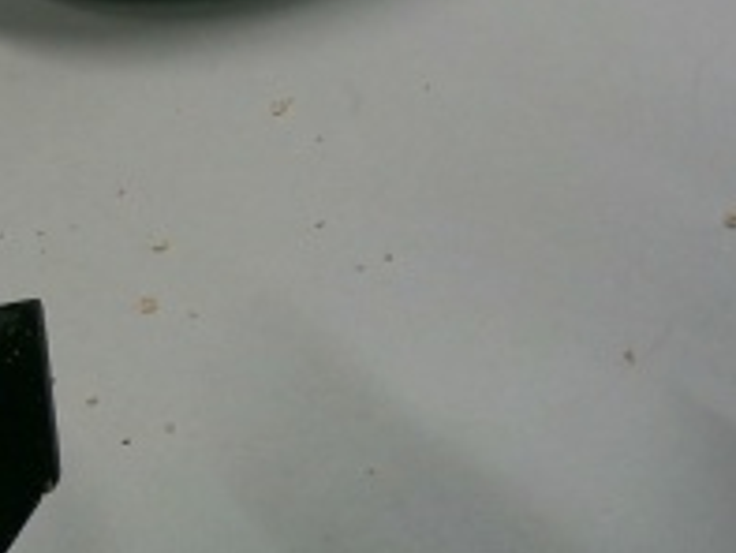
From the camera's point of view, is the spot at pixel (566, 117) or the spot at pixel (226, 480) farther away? Looking at the spot at pixel (226, 480) and the spot at pixel (566, 117), the one further back is the spot at pixel (566, 117).
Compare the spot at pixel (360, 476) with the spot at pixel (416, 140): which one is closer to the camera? Looking at the spot at pixel (360, 476) and the spot at pixel (416, 140), what sits nearer the lens is the spot at pixel (360, 476).
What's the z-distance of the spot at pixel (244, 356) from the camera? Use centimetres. Looking through the camera, the spot at pixel (244, 356) is about 13.8 cm away.
